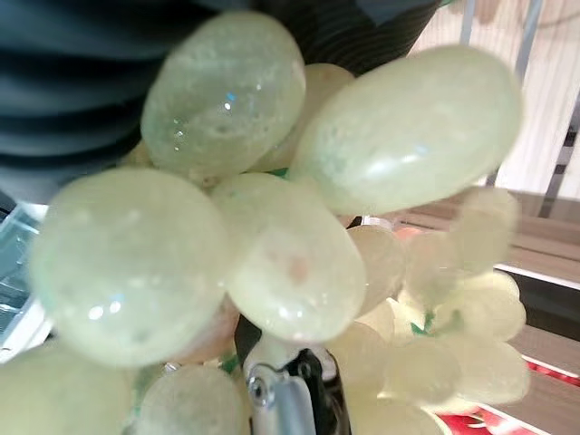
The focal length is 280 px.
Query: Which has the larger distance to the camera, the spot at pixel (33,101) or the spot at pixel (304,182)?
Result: The spot at pixel (304,182)
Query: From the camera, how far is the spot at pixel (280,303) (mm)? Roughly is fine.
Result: 52 millimeters
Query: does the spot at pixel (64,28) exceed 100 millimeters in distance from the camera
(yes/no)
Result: No
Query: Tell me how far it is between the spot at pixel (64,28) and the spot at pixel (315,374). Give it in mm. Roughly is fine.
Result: 70 millimeters
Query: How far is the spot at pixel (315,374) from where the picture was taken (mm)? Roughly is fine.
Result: 56 millimeters
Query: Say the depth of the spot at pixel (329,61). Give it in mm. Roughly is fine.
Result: 81 millimeters
